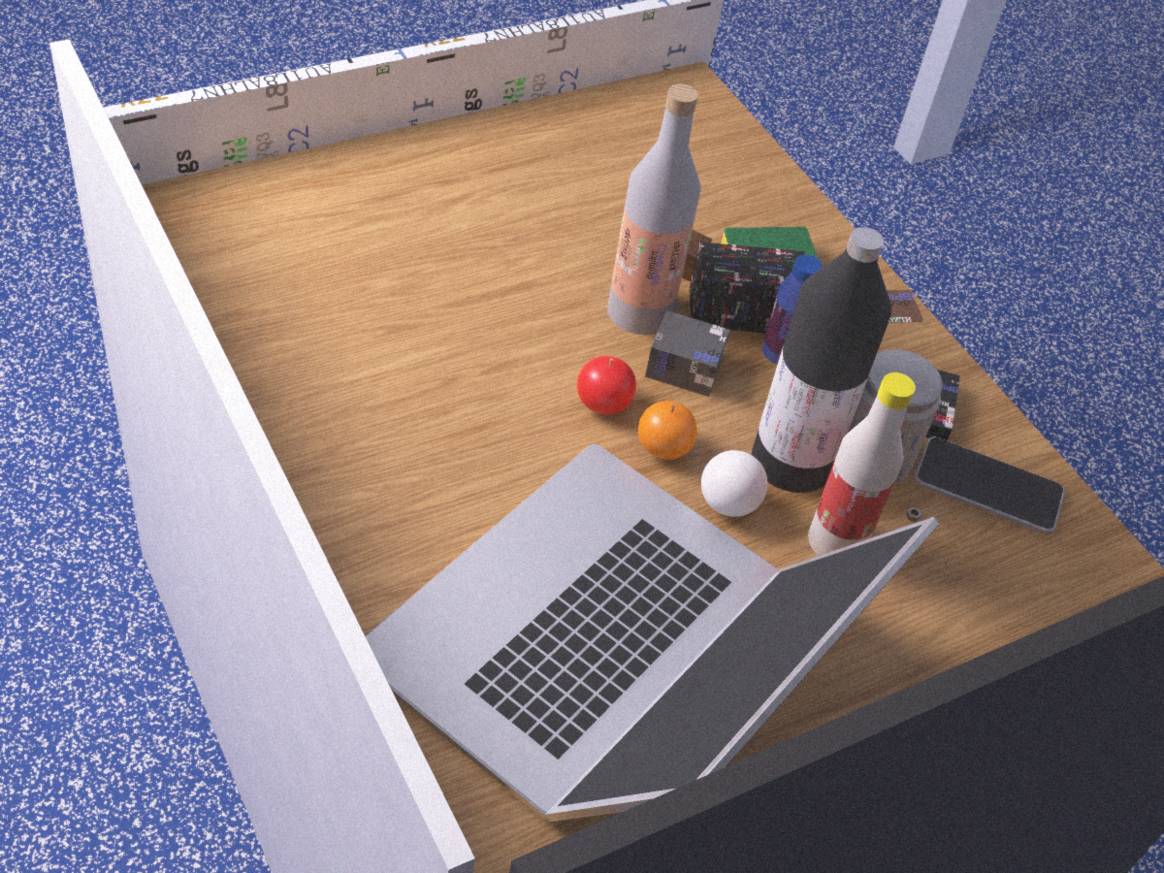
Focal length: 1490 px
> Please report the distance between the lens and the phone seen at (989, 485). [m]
1.57 m
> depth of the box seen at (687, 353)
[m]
1.60 m
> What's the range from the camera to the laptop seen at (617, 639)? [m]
1.38 m
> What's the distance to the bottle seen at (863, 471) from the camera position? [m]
1.39 m
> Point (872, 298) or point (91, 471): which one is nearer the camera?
Point (872, 298)
